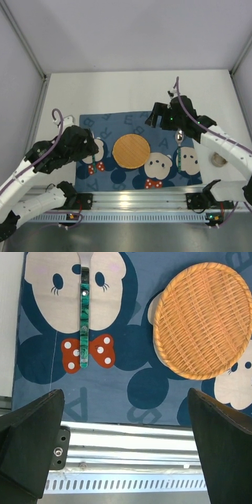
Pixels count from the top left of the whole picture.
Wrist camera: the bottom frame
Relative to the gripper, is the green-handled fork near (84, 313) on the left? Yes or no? Yes.
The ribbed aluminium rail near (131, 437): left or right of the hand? The answer is right.
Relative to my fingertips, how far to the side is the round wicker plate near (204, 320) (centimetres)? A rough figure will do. For the round wicker plate near (204, 320): 13 cm right.
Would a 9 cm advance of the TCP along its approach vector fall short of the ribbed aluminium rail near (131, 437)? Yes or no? No.
